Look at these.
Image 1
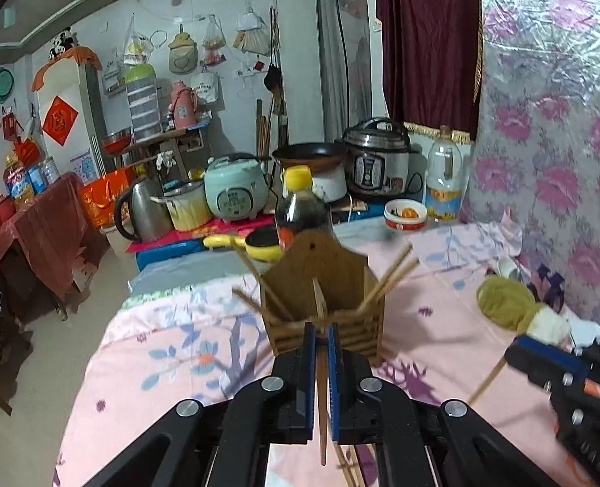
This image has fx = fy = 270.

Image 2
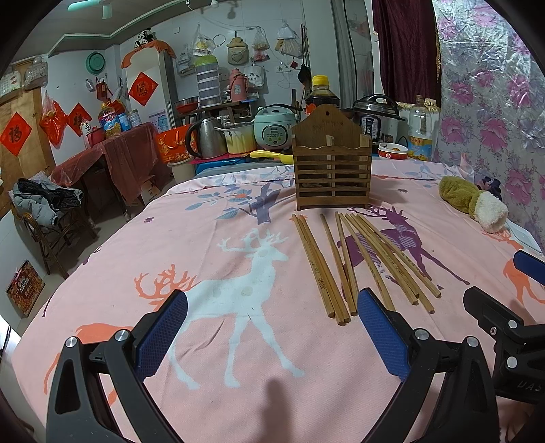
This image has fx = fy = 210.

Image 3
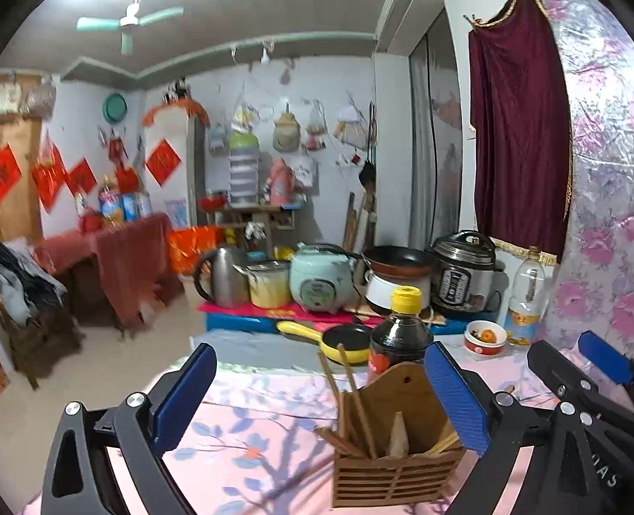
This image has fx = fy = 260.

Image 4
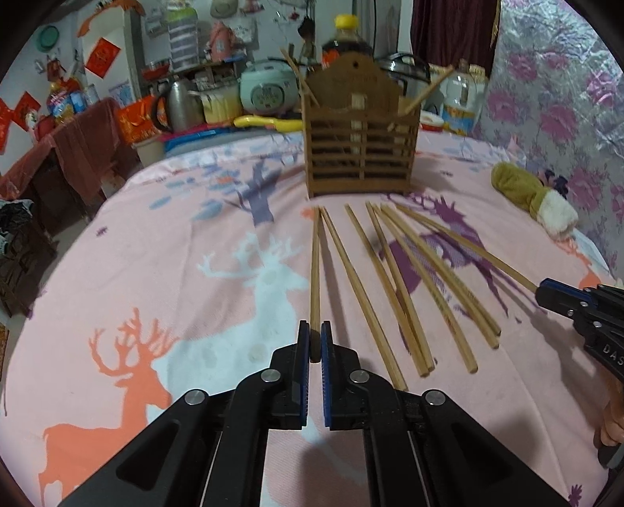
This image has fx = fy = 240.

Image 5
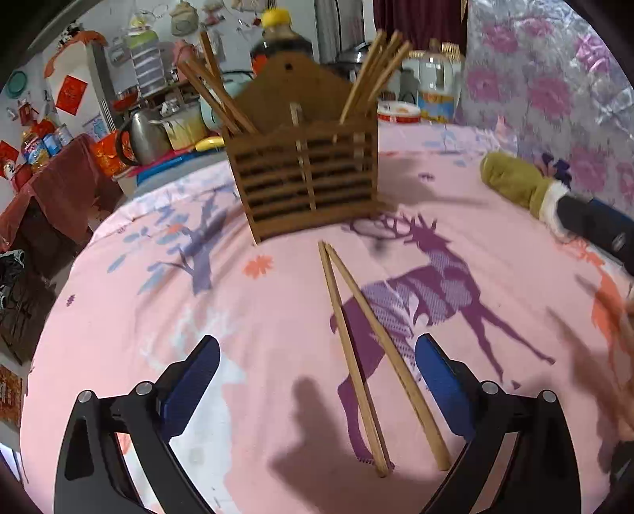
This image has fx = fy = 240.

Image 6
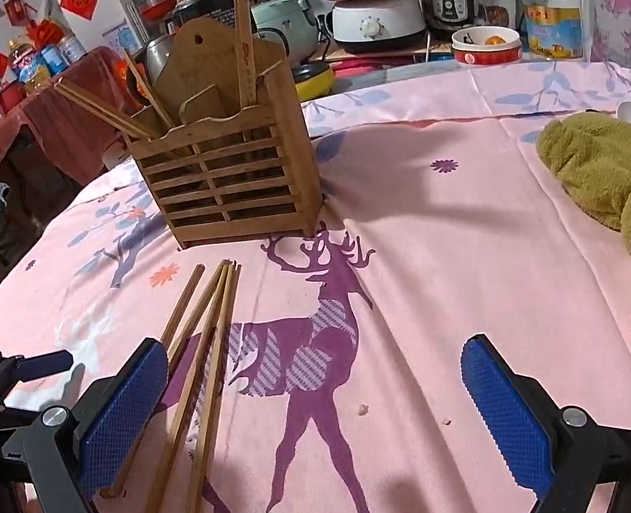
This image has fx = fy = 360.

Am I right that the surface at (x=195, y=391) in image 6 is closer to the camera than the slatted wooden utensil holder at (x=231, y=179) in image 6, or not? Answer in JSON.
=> {"estimate": true}
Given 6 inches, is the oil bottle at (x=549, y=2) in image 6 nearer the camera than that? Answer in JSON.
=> {"estimate": false}
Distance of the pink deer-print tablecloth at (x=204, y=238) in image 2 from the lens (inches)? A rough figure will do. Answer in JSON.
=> {"estimate_in": 13}
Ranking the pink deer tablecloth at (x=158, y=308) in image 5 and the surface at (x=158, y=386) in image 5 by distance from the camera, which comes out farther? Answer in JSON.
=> {"estimate": "pink deer tablecloth at (x=158, y=308) in image 5"}
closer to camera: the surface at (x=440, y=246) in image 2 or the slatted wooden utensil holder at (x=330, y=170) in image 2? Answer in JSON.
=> {"estimate": "surface at (x=440, y=246) in image 2"}
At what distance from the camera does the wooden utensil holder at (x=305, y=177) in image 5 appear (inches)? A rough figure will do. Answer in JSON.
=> {"estimate_in": 9}
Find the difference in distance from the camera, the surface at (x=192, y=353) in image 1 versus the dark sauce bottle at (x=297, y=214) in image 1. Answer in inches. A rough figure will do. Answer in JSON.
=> {"estimate_in": 3}
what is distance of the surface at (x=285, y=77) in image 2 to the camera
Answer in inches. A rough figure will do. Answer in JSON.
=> {"estimate_in": 75}
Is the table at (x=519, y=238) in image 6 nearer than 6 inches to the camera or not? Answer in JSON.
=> {"estimate": false}
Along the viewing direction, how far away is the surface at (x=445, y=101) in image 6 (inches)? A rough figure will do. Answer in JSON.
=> {"estimate_in": 16}
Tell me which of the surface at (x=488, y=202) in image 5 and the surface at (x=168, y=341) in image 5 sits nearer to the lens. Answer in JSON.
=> {"estimate": "surface at (x=168, y=341) in image 5"}
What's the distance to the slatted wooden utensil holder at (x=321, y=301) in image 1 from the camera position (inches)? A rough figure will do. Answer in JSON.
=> {"estimate_in": 12}
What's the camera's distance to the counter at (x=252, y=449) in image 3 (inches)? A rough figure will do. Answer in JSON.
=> {"estimate_in": 12}
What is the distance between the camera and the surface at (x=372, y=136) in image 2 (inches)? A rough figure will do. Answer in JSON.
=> {"estimate_in": 33}
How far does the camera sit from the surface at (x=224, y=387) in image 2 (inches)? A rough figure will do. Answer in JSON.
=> {"estimate_in": 5}
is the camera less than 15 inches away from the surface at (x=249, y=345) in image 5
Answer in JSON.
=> {"estimate": true}
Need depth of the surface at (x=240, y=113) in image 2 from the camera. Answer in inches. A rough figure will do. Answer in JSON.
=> {"estimate_in": 76}
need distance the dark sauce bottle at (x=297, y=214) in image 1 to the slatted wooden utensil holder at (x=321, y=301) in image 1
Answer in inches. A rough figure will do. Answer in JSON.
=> {"estimate_in": 4}
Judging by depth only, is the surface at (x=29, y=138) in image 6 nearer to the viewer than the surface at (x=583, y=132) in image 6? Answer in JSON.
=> {"estimate": false}
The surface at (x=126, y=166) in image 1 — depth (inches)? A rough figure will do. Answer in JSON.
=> {"estimate_in": 63}
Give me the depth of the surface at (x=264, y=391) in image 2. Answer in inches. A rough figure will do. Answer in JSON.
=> {"estimate_in": 5}
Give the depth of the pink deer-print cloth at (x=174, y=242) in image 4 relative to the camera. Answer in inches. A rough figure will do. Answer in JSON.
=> {"estimate_in": 10}
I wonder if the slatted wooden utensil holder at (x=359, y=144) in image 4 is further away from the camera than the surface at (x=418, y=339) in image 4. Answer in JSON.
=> {"estimate": true}
